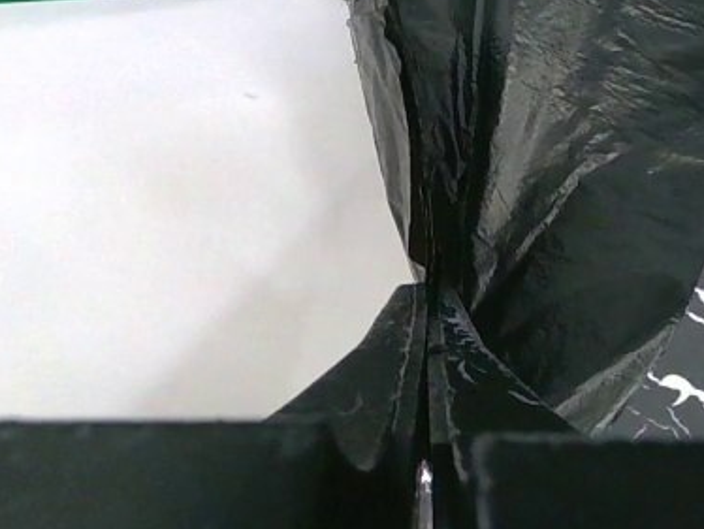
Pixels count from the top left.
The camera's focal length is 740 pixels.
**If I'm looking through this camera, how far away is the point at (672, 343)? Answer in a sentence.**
The camera is 25.8 cm from the point at (672, 343).

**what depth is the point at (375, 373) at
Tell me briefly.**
9.7 cm or so.

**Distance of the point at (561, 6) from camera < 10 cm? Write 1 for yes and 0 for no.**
0

